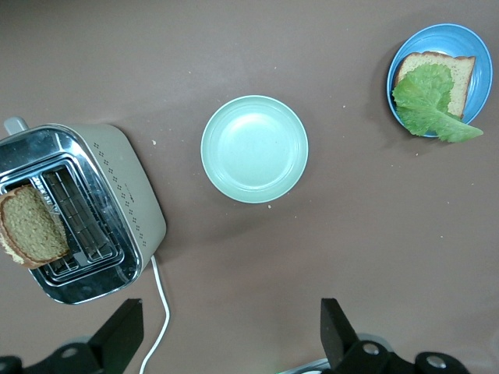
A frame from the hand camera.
How far is the mint-green plate seen at <254, 149> from me, looking through this camera?
22.7 inches
Width of the mint-green plate seen at <254, 149> please.
7.9 inches
I'm trying to tell which is farther from the camera, the green lettuce leaf seen at <425, 105> or the toaster seen at <128, 199>.
The green lettuce leaf
